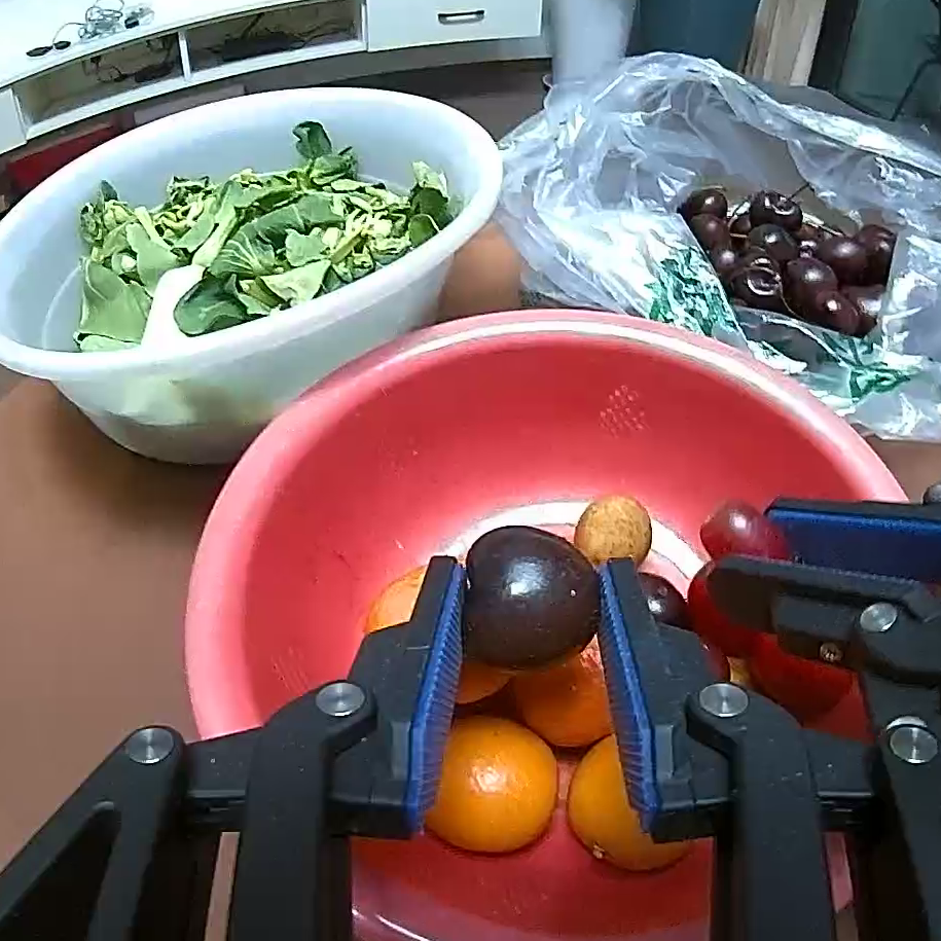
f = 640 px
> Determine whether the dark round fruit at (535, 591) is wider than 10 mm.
Yes
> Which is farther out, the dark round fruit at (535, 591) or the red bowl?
The red bowl
